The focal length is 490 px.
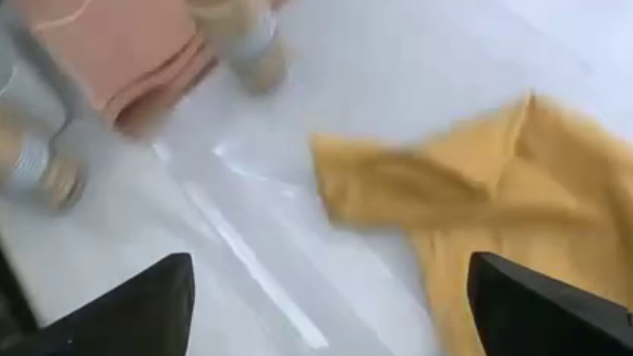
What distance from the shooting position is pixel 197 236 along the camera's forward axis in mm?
410

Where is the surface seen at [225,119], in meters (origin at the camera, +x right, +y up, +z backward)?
(-0.082, 0.053, -0.445)

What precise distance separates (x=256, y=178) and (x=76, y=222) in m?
0.174

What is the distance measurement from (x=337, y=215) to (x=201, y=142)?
0.485 ft

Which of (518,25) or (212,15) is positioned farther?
(518,25)

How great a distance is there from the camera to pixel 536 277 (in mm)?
93

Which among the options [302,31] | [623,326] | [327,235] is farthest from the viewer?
[302,31]

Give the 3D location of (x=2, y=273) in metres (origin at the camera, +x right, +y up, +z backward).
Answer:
(-0.291, -0.088, -0.437)

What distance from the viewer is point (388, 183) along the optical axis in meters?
0.362

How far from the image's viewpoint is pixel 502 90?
402 millimetres

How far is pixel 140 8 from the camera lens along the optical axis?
505 millimetres

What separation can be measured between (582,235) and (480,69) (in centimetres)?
15.3

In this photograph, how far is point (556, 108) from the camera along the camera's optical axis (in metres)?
0.372

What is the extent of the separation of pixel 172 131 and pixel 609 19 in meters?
0.377

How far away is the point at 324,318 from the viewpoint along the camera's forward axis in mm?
364

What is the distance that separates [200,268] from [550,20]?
0.350 meters

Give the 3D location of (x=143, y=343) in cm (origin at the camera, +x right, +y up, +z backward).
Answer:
(-2.8, -2.6, -7.7)

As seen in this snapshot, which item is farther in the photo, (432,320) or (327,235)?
(327,235)

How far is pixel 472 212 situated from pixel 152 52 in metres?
0.329

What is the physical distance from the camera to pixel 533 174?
1.177 ft

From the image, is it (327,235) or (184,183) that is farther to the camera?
(184,183)

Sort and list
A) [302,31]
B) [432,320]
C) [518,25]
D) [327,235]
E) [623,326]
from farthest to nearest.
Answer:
1. [302,31]
2. [518,25]
3. [327,235]
4. [432,320]
5. [623,326]

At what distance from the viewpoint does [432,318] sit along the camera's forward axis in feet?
1.147
